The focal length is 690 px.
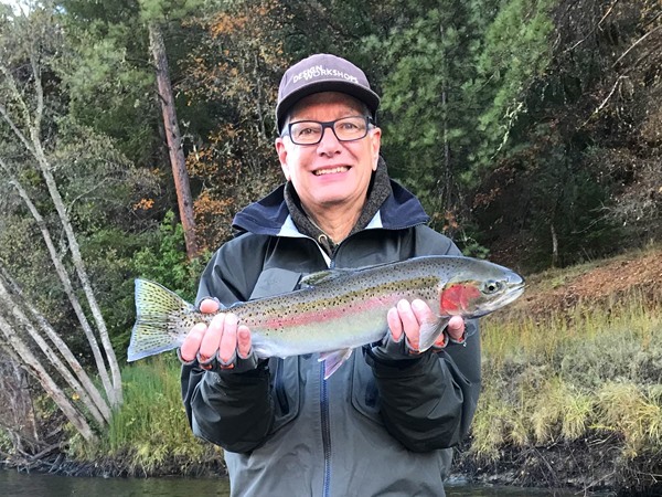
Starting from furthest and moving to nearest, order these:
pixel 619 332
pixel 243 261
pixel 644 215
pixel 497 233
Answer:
pixel 497 233 → pixel 644 215 → pixel 619 332 → pixel 243 261

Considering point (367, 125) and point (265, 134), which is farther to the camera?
point (265, 134)

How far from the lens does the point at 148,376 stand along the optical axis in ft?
53.7

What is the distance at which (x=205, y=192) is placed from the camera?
867 inches

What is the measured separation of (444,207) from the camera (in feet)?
64.3

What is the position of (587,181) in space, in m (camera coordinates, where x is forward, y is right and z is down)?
(20.48, 7.58, -1.97)

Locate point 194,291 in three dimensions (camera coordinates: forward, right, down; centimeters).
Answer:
(2075, -408, 127)

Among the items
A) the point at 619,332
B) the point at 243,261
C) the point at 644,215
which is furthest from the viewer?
the point at 644,215

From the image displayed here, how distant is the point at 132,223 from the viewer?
80.2 ft

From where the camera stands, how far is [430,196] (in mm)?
19641

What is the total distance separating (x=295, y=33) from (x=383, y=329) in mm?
19858

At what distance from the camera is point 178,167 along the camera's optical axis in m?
22.2

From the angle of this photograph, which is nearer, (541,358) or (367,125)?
(367,125)

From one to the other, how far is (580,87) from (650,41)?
443 centimetres

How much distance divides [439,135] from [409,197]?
50.8ft

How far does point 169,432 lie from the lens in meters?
14.1

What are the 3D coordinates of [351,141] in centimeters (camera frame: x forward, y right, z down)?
(294, 9, -45)

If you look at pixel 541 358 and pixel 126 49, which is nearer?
pixel 541 358

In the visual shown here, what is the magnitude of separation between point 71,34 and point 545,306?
14685 mm

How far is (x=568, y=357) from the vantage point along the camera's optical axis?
10.9 m

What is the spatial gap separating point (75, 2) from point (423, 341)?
81.5 feet

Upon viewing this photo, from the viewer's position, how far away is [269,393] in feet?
8.80

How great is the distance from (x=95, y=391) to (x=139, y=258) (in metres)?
6.23
